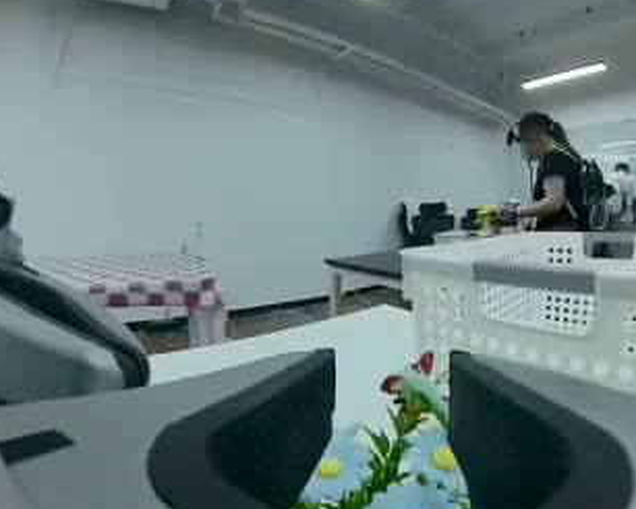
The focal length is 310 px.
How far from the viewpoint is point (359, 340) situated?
638 millimetres

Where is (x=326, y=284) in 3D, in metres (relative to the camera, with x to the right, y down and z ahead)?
(0.089, 0.342, 3.603)

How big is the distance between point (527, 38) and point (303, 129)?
144.84 inches

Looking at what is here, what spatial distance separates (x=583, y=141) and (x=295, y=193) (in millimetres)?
4656

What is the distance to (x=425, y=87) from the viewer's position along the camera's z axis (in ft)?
11.940

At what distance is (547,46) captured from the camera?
3.149 metres

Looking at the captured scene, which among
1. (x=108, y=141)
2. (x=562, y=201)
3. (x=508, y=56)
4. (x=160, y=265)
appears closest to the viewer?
(x=562, y=201)

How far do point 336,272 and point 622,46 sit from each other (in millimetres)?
5488

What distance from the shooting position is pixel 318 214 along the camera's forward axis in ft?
11.332

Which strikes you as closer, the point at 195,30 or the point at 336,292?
the point at 336,292

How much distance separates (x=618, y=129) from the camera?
3132 millimetres

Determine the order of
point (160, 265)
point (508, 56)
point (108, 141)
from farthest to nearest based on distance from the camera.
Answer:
point (508, 56)
point (108, 141)
point (160, 265)

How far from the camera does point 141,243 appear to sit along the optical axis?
2.706m

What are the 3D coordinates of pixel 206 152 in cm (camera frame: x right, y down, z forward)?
(-107.5, -92.2, 283.1)

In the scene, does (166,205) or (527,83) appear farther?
(527,83)

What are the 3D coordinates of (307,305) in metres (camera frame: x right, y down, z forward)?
(-0.118, 0.555, 3.499)

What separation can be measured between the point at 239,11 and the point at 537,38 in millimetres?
4098

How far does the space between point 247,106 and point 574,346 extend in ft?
10.810

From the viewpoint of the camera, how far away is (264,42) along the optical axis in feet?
9.413

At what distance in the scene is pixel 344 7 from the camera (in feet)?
9.964

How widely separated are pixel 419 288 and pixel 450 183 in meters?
4.724

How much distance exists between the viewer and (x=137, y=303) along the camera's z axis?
3.785ft
